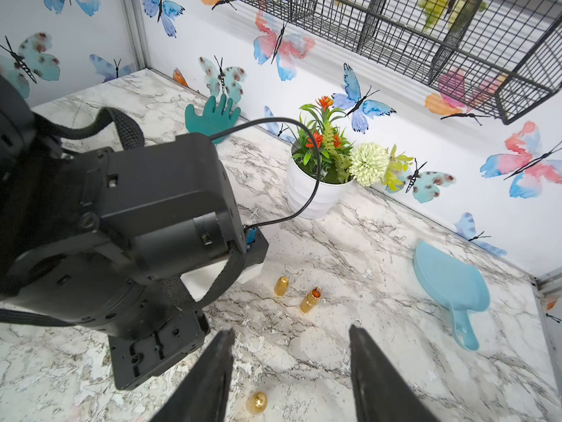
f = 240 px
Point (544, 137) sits 404 millimeters from the camera.
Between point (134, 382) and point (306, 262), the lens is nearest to point (134, 382).
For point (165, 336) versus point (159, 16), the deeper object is point (159, 16).
